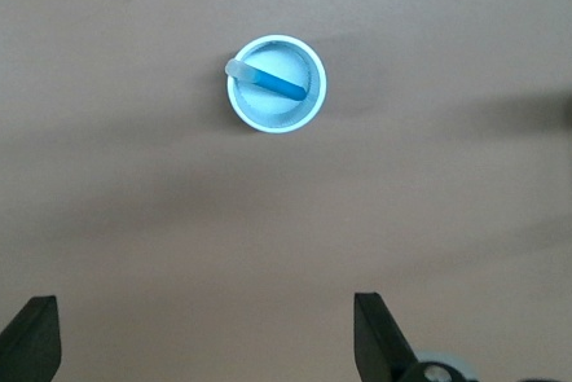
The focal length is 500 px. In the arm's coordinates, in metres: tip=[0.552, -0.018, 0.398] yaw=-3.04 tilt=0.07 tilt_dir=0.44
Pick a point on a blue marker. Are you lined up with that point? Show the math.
Blue marker: pixel (275, 82)
Spot straight below the gripper: (250, 123)
Error right in the image ≈ 0.028 m
Error up in the image ≈ 0.048 m
Image right, in the arm's axes = (cos(yaw), sin(yaw)) = (cos(-3.04), sin(-3.04)) = (-0.995, -0.101)
Image up, in the arm's axes = (-sin(yaw), cos(yaw)) = (0.101, -0.995)
Move = error right · image right + error up · image up = 0.028 · (-0.995, -0.101) + 0.048 · (0.101, -0.995) = (-0.023, -0.051) m
New position = tip + move = (0.552, -0.018) + (-0.023, -0.051) = (0.529, -0.069) m
Length of the move = √((-0.023)² + (-0.051)²) = 0.056 m
Lined up (within 0.02 m)? 0.056 ≥ 0.02, so no
